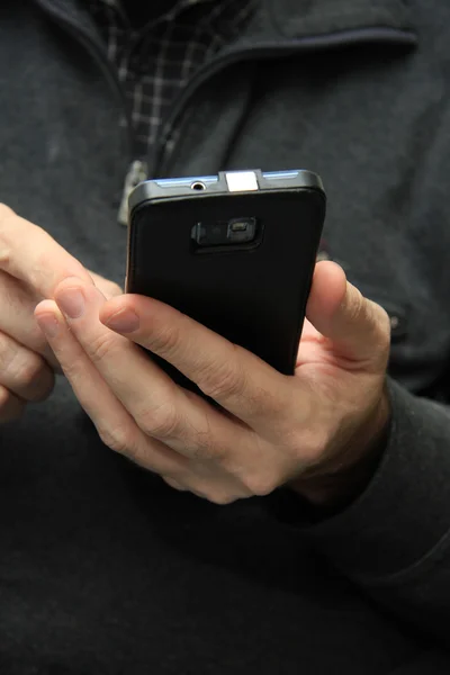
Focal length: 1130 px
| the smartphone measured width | 2.8 inches |
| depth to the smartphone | 16.0 inches |
